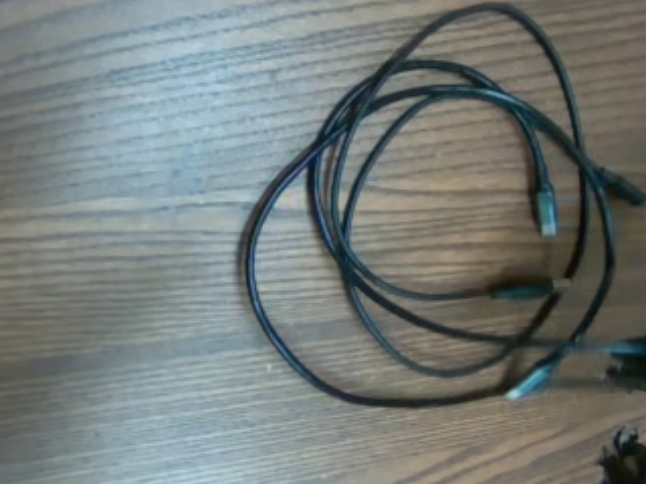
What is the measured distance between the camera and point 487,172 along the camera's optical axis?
1.249ft

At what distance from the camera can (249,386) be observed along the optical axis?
345 millimetres

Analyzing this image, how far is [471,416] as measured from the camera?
0.40m

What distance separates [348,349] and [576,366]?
6.19 inches

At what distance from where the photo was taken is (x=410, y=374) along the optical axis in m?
0.38

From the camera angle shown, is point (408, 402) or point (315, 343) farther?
point (408, 402)

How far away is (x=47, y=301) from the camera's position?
30.4 cm

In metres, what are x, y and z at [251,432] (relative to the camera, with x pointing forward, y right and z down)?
(0.348, -0.039, 0.101)

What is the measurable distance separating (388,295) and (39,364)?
0.18 metres

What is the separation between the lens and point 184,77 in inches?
12.39

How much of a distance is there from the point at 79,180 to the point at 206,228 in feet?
0.21

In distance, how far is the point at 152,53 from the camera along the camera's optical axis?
0.31 meters

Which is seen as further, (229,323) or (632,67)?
(632,67)

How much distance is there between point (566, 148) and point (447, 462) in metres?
0.20

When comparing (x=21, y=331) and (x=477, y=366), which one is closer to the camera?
(x=21, y=331)

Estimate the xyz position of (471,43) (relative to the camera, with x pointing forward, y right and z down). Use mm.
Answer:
(368, 82, -111)

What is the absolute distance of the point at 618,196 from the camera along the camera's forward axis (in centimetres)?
41.5

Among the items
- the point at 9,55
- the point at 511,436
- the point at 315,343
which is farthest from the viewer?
the point at 511,436

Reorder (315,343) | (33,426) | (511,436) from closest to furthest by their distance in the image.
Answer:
1. (33,426)
2. (315,343)
3. (511,436)

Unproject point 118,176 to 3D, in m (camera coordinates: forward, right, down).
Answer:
(0.309, -0.098, -0.031)

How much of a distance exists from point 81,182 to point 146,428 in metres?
0.13

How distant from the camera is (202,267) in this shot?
329mm

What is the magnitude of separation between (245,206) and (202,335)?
0.227 ft
